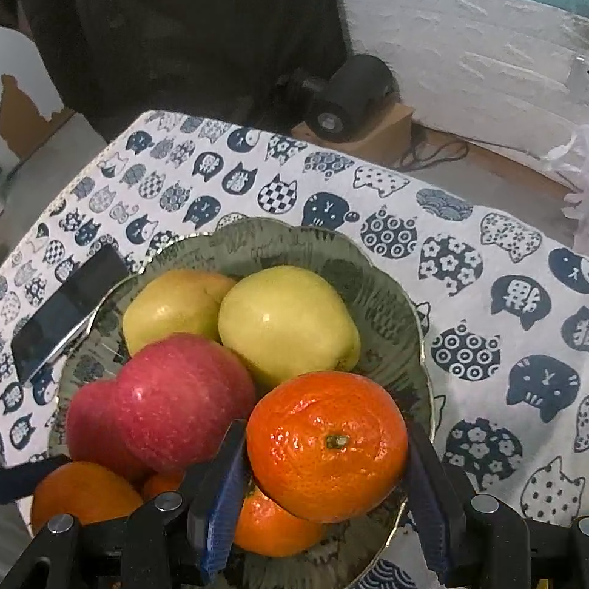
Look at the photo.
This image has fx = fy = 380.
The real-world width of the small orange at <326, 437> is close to 2 in.
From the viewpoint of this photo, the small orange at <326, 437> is 4 in away.
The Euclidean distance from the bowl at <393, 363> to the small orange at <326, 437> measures 4 in.
